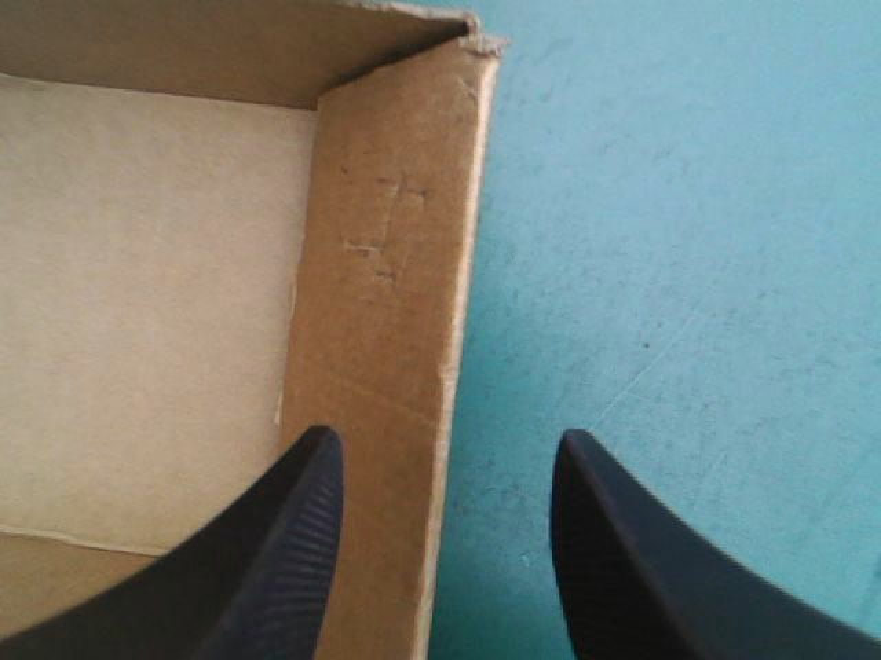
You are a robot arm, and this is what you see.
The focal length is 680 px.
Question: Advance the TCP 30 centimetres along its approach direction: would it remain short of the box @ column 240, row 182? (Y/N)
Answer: N.

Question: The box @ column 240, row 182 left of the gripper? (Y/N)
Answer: Y.

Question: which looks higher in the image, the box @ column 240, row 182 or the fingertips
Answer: The box @ column 240, row 182.

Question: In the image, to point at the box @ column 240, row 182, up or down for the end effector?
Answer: Up.

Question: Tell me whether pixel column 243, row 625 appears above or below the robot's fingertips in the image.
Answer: Below.

